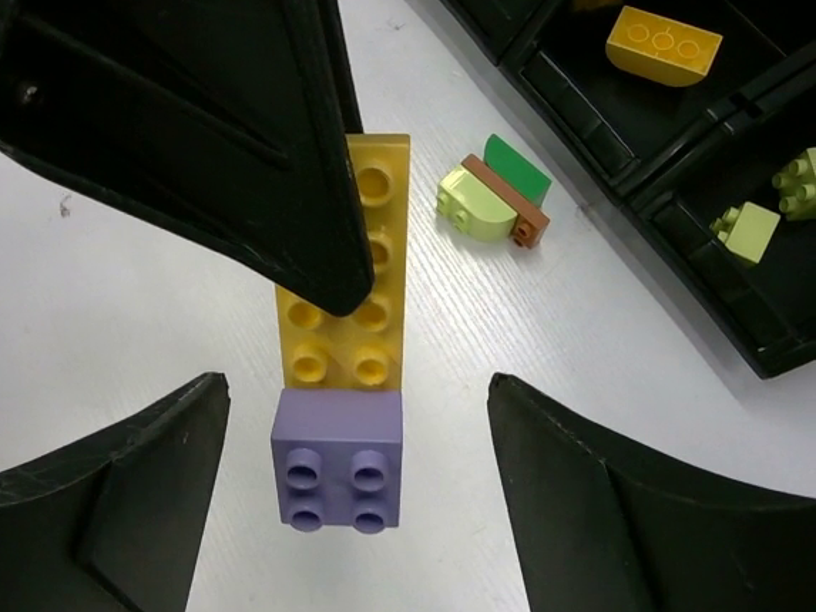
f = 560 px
<question>Suppose a straight sweep across the picture passes the green brick located at (x=500, y=155) and then the lilac brick located at (x=336, y=437). Does it end on the left or right side?</question>
<answer>Left.</answer>
<question>If a wipe transition reveals the image starting from the left edge, is the gripper revealed after or before the green brick located at (x=500, y=155)?</question>
<answer>Before.</answer>
